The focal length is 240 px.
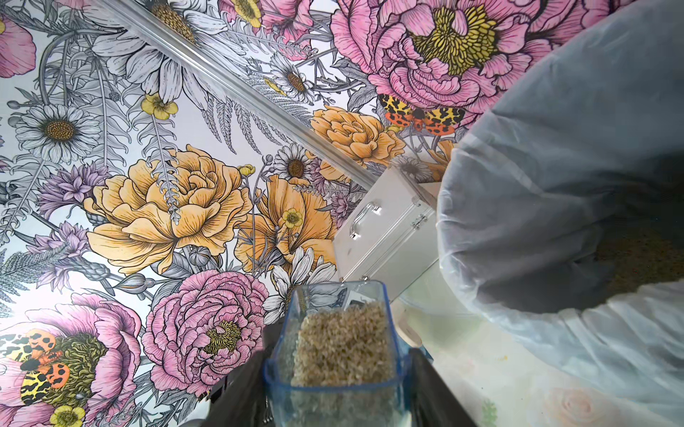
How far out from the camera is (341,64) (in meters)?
0.414

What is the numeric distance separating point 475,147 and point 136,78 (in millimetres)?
698

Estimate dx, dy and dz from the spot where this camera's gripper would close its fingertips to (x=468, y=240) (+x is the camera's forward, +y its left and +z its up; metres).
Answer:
(0.130, -0.124, 0.036)

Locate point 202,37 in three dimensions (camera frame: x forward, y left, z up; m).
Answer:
(0.515, 0.287, 0.373)

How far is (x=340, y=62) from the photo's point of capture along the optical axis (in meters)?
0.412

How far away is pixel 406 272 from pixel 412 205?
17.1 centimetres

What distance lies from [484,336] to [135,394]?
799 millimetres

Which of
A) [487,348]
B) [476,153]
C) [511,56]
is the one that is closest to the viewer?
[476,153]

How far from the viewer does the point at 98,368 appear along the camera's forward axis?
551 mm

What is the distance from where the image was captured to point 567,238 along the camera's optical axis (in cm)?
27.3

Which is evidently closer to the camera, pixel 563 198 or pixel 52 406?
pixel 563 198

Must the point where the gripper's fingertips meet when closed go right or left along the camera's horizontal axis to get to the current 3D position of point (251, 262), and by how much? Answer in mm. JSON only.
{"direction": "left", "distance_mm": 239}

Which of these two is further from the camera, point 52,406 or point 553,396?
point 52,406

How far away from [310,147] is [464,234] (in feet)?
1.860

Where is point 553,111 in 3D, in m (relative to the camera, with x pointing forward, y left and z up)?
(0.227, -0.207, 0.099)

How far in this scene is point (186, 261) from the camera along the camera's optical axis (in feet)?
2.000

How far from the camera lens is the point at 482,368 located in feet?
1.303

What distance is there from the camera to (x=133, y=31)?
0.527 m

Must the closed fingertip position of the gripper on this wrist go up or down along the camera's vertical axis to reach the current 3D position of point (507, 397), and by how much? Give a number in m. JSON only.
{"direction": "down", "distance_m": 0.193}

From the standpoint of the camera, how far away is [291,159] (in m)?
0.705

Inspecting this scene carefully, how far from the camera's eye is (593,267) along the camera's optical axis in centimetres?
29.1

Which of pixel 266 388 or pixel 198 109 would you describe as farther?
pixel 198 109

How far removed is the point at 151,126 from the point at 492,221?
69.7 centimetres

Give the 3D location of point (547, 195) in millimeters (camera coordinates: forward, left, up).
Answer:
(269, -238, 29)

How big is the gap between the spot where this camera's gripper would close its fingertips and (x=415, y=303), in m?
0.503

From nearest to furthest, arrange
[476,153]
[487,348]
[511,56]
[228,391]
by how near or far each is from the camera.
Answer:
1. [228,391]
2. [476,153]
3. [511,56]
4. [487,348]

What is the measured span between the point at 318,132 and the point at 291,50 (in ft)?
0.825
